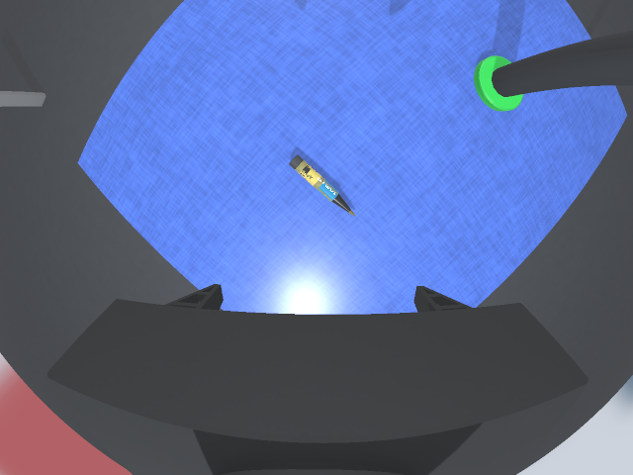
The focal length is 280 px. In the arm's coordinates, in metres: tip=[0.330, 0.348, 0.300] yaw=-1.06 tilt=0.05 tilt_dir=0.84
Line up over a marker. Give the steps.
Marker: pixel (318, 182)
Where the gripper would land: (322, 195)
Error right in the picture ≈ -0.005 m
Error up in the picture ≈ 0.021 m
Picture right, in the arm's axes = (cos(yaw), sin(yaw)) = (cos(-1.06), sin(-1.06)) = (0.489, -0.872)
Picture up, in the arm's axes = (-sin(yaw), cos(yaw)) = (0.872, 0.489)
Move = error right · picture right + error up · picture up = -0.005 · (0.489, -0.872) + 0.021 · (0.872, 0.489) = (0.016, 0.015) m
Target = tip + move = (0.330, 0.348) + (0.016, 0.015) = (0.346, 0.363) m
Distance to move = √(0.016² + 0.015²) = 0.022 m
Lined up already (within 0.02 m)? 0.022 ≥ 0.02, so no
